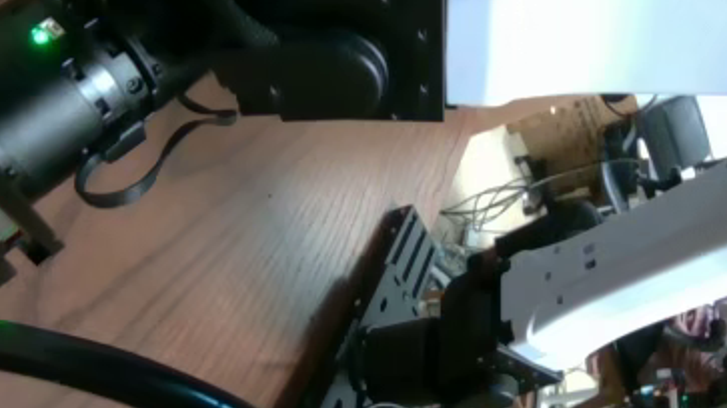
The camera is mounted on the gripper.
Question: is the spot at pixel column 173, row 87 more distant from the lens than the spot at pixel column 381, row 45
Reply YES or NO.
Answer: YES

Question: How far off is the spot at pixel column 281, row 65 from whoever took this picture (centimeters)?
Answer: 20.5

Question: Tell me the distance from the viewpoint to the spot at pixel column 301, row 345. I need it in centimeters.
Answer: 47.3

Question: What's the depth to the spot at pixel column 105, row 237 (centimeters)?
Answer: 36.0

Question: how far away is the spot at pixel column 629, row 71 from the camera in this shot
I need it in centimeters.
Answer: 21.3

